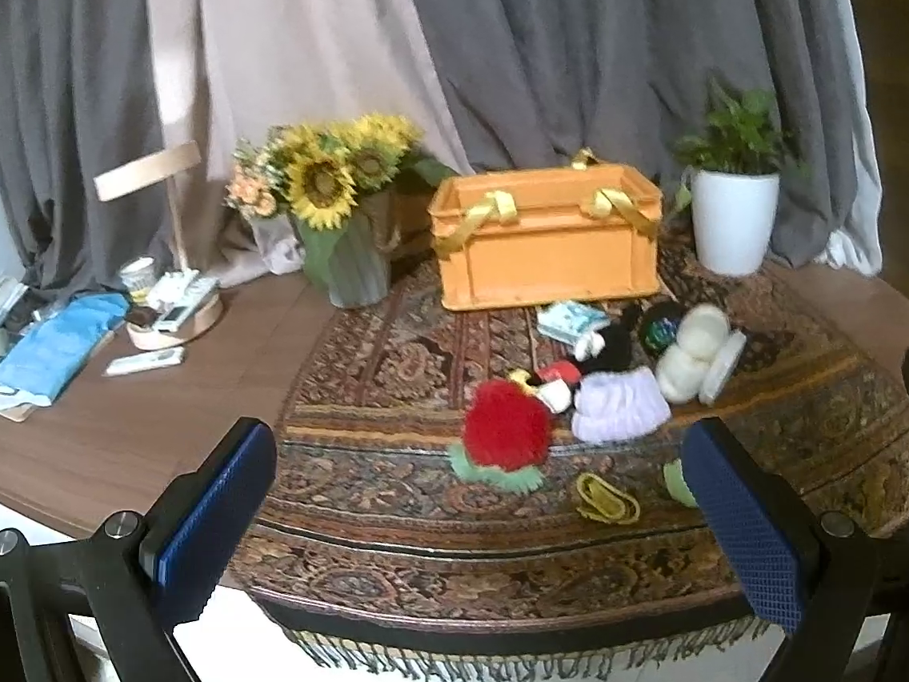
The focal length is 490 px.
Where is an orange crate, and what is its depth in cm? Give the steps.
Pixel: (517, 237)
Endpoints: (435, 245), (657, 227)
Apparent size = sqrt((657 - 435)^2 + (245 - 227)^2) = 223 px
Real size ≈ 28.1 cm
Distance = focal length * real size / apparent size = 490 * 28.1 / 223 = 61.7 cm
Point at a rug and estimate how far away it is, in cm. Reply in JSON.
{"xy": [384, 562], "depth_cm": 31.7}
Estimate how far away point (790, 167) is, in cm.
62.7
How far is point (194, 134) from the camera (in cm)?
76.1
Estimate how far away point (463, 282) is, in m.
0.639
